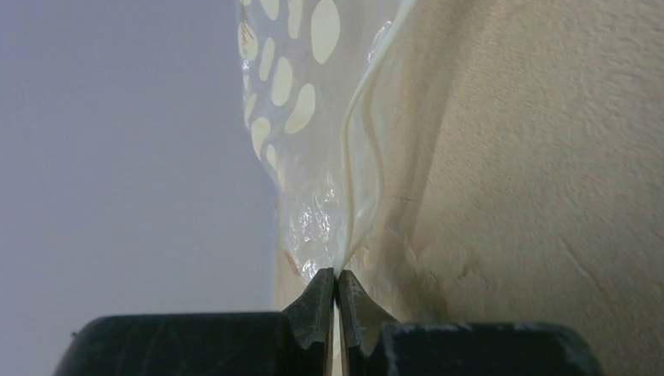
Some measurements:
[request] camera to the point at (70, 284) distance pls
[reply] ~46.2 cm
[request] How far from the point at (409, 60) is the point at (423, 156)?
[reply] ~3.5 cm
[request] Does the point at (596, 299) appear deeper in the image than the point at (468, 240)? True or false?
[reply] False
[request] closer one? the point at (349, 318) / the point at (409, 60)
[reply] The point at (349, 318)
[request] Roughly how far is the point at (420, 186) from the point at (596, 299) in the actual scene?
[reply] ~6.6 cm
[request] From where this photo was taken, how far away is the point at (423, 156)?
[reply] ~12.4 cm
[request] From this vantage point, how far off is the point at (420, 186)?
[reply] ~12.7 cm
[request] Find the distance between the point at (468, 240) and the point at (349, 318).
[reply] ~4.0 cm
